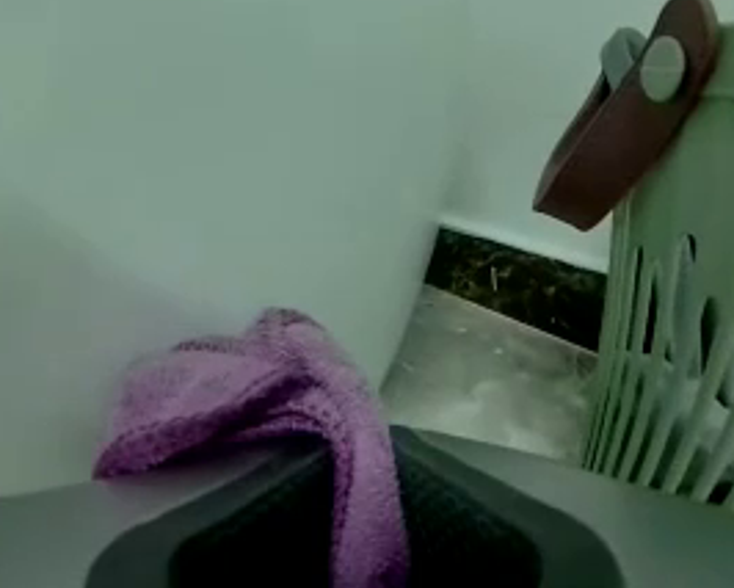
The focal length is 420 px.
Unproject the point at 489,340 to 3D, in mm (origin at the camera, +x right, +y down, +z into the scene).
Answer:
(147, 58, 493)

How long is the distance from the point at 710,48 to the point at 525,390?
38.5cm

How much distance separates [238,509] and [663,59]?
0.152m

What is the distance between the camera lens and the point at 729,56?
0.074m

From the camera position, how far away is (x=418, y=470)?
9.4 centimetres

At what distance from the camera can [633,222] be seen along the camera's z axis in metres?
0.148

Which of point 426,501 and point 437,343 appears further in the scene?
point 437,343

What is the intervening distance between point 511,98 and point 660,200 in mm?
334

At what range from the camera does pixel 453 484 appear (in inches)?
3.28

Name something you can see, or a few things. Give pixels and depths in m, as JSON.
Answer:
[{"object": "purple cloth", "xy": [277, 398], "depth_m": 0.106}]

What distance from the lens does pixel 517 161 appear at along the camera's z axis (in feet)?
1.421

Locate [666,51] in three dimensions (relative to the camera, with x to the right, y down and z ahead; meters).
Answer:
(0.085, -0.065, 0.089)

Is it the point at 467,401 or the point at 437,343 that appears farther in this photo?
the point at 437,343

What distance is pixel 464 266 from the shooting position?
54.9 centimetres

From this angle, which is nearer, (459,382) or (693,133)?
(693,133)

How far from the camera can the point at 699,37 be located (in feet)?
0.254

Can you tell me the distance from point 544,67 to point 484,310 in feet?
1.023

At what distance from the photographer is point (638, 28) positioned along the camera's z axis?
0.950ft
